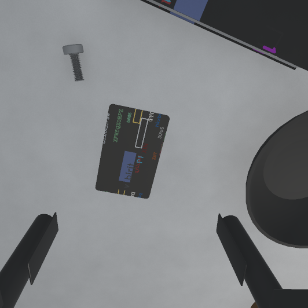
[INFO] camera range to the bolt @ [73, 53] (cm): 18.3
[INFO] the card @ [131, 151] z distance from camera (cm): 22.6
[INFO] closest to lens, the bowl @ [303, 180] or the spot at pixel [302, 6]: spot at pixel [302, 6]
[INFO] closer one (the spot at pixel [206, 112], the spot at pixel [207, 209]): spot at pixel [206, 112]
